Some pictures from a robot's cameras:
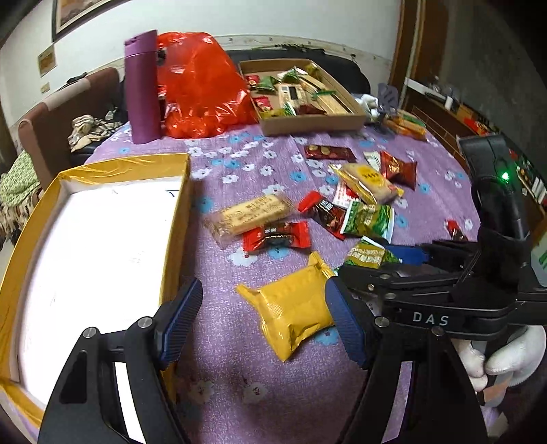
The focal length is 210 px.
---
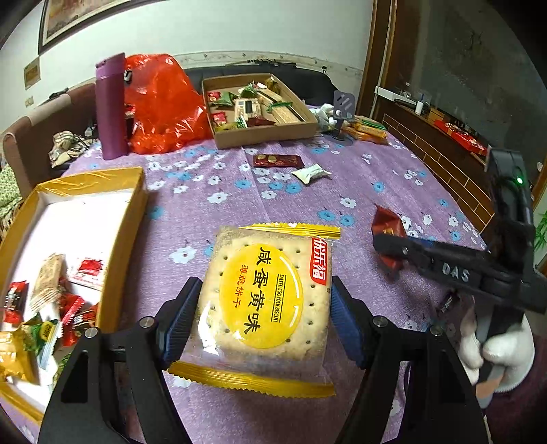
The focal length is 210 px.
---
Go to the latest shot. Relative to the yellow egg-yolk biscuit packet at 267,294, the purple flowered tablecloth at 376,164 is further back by 285 millimeters.
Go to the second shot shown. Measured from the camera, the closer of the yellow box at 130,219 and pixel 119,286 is pixel 119,286.
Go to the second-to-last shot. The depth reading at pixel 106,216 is 210 millimeters.
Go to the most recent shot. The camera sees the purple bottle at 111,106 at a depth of 277 millimeters.
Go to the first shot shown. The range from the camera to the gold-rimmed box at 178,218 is 176 millimeters.
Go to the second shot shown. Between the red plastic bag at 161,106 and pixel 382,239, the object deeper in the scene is the red plastic bag at 161,106.
